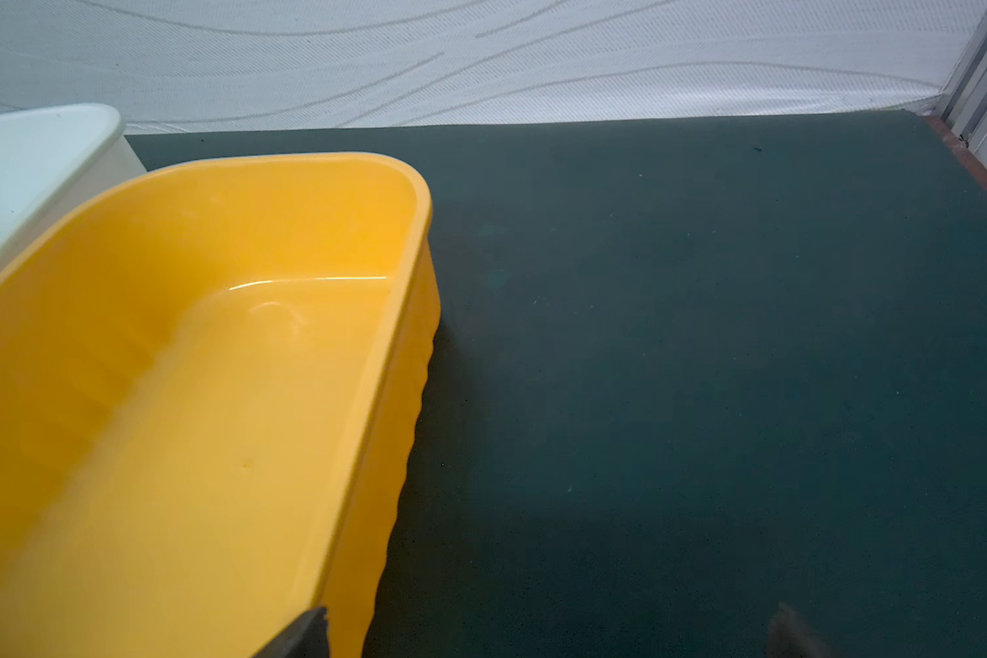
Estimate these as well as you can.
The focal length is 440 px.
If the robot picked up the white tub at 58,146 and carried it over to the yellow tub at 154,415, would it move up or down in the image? down
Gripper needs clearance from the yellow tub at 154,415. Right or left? right
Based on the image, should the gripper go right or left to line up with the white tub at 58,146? left
